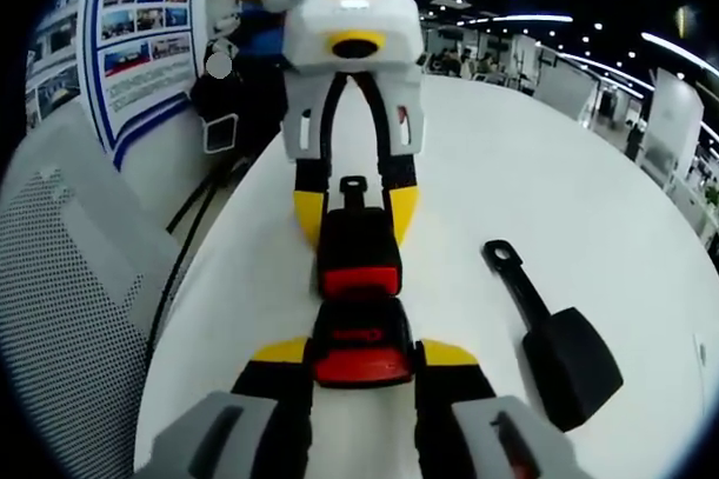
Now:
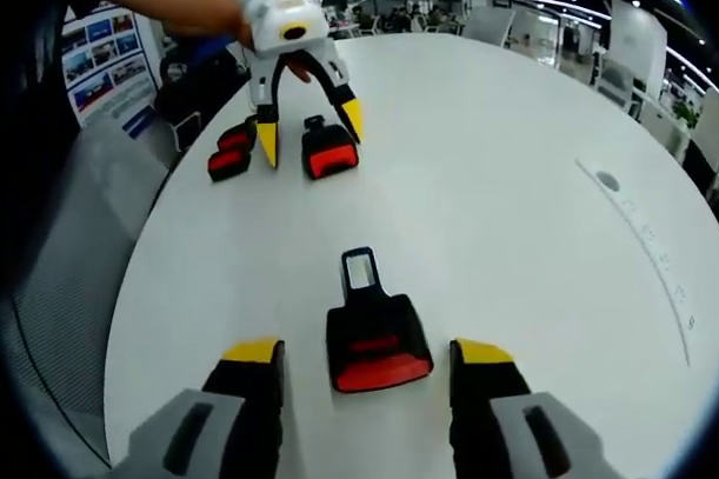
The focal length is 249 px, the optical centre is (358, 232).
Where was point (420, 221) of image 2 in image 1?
out of view
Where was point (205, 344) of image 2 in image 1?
out of view
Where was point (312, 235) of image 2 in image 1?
out of view
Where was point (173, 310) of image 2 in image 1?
out of view
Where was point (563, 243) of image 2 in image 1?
out of view
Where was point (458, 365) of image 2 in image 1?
on the gripper
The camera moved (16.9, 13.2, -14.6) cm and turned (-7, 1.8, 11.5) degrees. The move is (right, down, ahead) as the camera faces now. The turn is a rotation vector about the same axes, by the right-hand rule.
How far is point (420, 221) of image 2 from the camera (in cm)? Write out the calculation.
Same point in image 1: out of view, so can't triangulate
Estimated depth: about 18.9 cm
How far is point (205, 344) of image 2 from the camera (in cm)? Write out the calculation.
Same point in image 1: out of view, so can't triangulate
Estimated depth: about 14.3 cm
